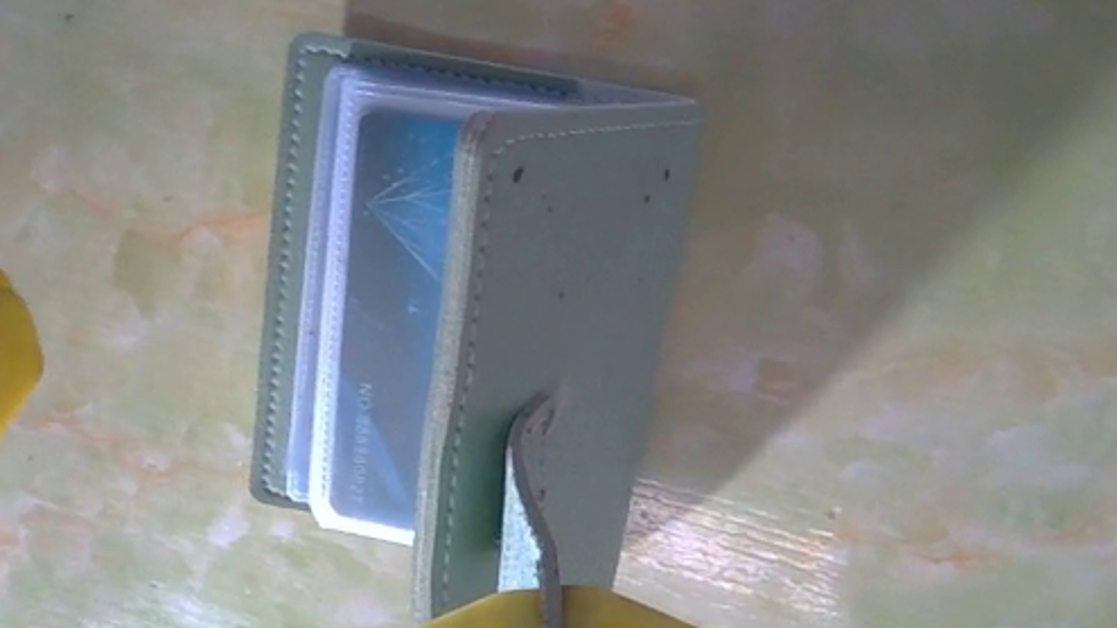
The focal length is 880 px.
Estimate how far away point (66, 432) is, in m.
0.21
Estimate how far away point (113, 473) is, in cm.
21.5
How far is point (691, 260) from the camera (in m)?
0.18
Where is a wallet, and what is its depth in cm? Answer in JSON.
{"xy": [477, 229], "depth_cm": 10.5}
